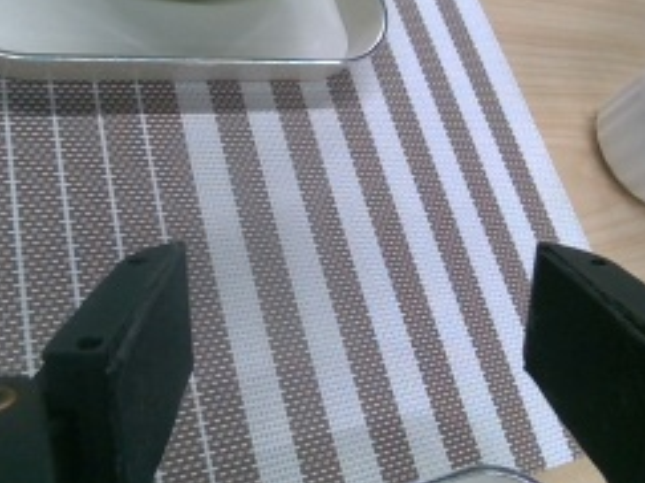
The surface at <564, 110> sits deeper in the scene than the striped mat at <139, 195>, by 93 mm.
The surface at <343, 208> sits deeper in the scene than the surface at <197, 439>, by 47 mm.
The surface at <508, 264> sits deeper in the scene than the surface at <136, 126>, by 34 mm.
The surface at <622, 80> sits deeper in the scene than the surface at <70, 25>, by 109 mm.
